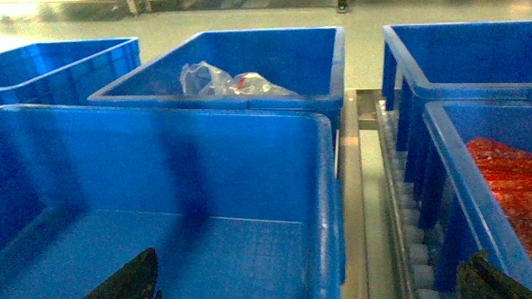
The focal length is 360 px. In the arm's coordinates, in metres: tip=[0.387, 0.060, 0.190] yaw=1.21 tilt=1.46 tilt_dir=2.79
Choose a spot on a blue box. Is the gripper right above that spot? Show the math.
Blue box: pixel (239, 286)
Where the gripper would land: below the picture
Gap right in the picture ≈ -0.073 m
Gap up in the picture ≈ 0.182 m
Picture right, in the arm's axes = (cos(yaw), sin(yaw)) = (cos(1.21), sin(1.21)) = (0.353, 0.936)
Picture up, in the arm's axes = (-sin(yaw), cos(yaw)) = (-0.936, 0.353)
Move = gap right × picture right + gap up × picture up = -0.073 × (0.353, 0.936) + 0.182 × (-0.936, 0.353) = (-0.196, -0.004) m
New position = tip + move = (0.387, 0.060) + (-0.196, -0.004) = (0.191, 0.056) m
Length of the move = √((-0.196)² + (-0.004)²) = 0.196 m
Lined up (within 0.02 m)? 0.196 ≥ 0.02, so no
